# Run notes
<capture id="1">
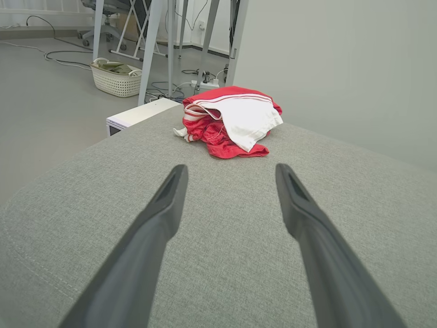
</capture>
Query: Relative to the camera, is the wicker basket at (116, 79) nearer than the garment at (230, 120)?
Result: no
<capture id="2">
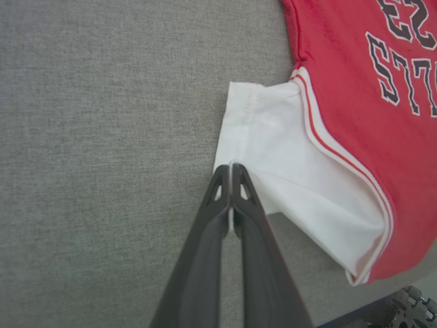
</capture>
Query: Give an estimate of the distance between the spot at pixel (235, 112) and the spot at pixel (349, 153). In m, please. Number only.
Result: 0.1
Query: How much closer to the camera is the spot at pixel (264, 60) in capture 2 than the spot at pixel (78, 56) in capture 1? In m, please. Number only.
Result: 1.8
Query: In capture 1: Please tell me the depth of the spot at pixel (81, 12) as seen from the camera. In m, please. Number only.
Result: 2.4
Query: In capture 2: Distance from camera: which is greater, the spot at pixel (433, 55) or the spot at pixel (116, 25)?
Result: spot at pixel (433, 55)
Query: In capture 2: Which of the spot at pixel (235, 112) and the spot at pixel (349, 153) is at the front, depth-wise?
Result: spot at pixel (235, 112)
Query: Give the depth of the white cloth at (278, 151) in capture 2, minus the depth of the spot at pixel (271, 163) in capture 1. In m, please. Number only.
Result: -0.2
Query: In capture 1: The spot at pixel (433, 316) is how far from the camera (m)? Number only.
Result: 0.2
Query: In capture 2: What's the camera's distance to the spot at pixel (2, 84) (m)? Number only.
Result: 0.1
